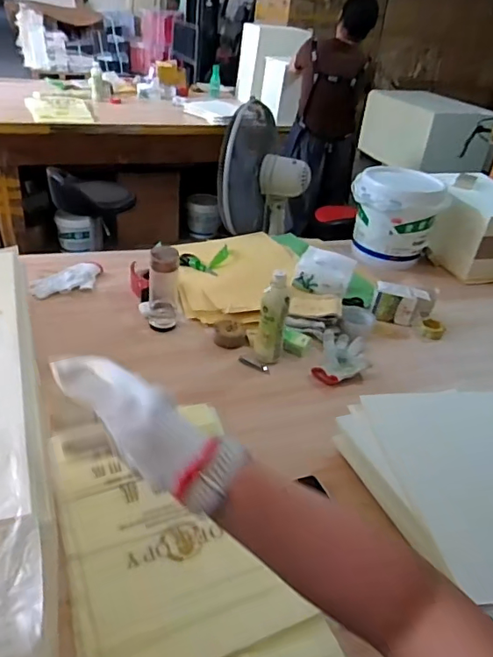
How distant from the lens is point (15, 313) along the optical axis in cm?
50.5

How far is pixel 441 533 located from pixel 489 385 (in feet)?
1.360

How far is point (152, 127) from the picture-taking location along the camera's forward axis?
2523mm

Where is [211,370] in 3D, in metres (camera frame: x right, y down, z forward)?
(-0.078, 0.092, 1.168)

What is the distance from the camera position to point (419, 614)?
14.67 inches

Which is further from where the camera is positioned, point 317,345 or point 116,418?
point 317,345

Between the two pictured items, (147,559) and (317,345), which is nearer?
(147,559)

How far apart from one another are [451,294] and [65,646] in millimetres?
1452

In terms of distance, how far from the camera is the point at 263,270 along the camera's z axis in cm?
142.0

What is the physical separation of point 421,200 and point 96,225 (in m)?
1.304

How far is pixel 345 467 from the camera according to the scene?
90.4 centimetres

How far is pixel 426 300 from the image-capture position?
132.9 cm

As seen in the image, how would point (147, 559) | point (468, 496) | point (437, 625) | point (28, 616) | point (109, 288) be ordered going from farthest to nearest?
point (109, 288) → point (468, 496) → point (147, 559) → point (437, 625) → point (28, 616)

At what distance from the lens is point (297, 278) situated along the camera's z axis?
136.9cm

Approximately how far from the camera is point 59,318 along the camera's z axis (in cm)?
122.3

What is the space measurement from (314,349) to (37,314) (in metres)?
0.652

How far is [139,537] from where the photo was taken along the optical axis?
0.777 metres

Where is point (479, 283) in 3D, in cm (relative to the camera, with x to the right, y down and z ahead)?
(69.8, -13.7, 160.4)

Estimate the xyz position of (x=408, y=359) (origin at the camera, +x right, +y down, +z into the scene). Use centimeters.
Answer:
(41.3, 7.8, 136.4)

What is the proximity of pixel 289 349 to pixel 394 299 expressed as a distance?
13.06 inches

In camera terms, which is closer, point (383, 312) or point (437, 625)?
point (437, 625)

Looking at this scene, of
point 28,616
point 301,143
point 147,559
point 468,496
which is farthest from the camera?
point 301,143

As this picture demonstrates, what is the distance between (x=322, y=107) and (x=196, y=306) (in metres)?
1.525
